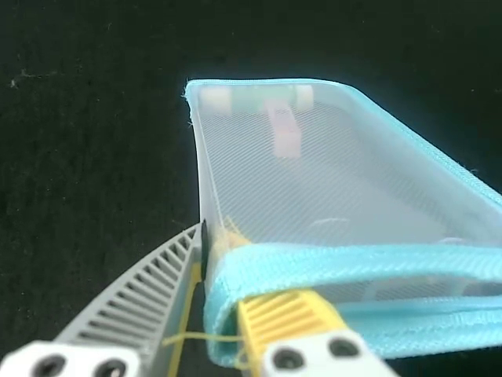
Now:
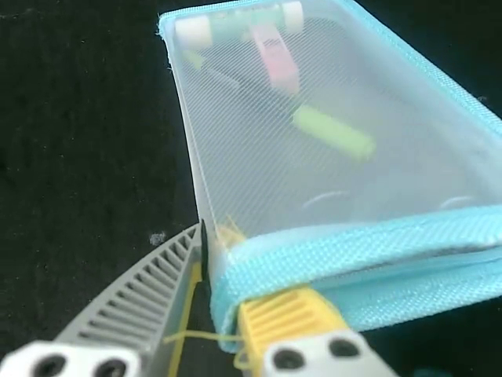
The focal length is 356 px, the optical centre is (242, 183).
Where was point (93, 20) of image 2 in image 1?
[110, 84]
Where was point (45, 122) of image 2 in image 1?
[51, 166]
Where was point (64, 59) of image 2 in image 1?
[79, 113]
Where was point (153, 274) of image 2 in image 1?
on the gripper
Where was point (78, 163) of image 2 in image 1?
[77, 205]
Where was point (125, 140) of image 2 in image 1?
[126, 185]
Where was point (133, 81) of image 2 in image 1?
[140, 134]
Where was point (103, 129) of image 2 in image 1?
[106, 175]
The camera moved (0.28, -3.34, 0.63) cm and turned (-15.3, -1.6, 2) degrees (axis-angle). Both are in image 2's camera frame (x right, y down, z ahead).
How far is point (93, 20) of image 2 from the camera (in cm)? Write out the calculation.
In image 1: (110, 84)
Lens distortion: small
Corrected for the turn = (110, 84) rotated by (15.3, 1.6, -2) degrees = (101, -22)
Parallax in y = -22 - 20 = -42 px
Pixels from centre = -22 - 183 = -205 px
Depth = (focal length * move down - pixels from centre * move ahead) / parallax = (356 * (-3.34) - (-205) * 0.63) / (-42) = (-1189.04 - (-129.15)) / (-42) = -1059.89 / (-42) = 25.2 cm
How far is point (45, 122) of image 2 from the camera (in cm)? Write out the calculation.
In image 1: (51, 166)
Lens distortion: small
Corrected for the turn = (51, 166) rotated by (15.3, 1.6, -2) degrees = (53, 75)
Parallax in y = 75 - 122 = -47 px
Pixels from centre = 75 - 183 = -108 px
Depth = (focal length * move down - pixels from centre * move ahead) / parallax = (356 * (-3.34) - (-108) * 0.63) / (-47) = (-1189.04 - (-68.04)) / (-47) = -1121 / (-47) = 23.9 cm
